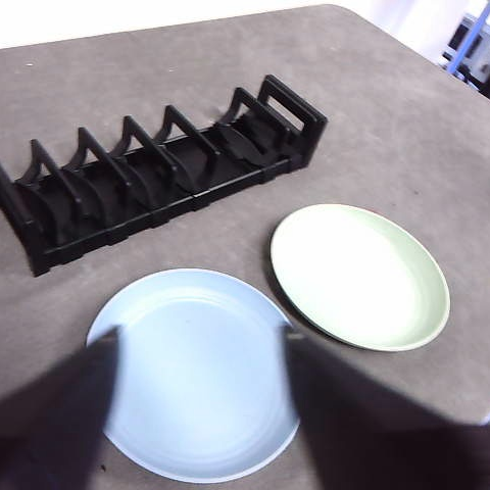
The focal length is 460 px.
Operator: does the gripper need to shift right to line up with the green plate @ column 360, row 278
A) Yes
B) No
Robot: A
Operator: What's the distance to the green plate from the camera position?
A) 53.2 cm
B) 20.8 cm
C) 33.2 cm
Robot: A
